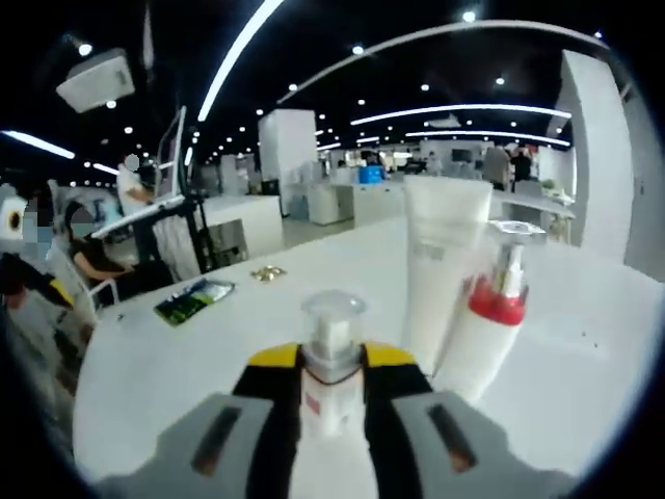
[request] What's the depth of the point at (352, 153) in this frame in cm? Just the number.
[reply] 514.3
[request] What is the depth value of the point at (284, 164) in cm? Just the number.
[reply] 415.3
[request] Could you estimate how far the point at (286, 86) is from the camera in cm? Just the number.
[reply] 313.7
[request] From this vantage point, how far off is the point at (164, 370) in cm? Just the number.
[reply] 17.4
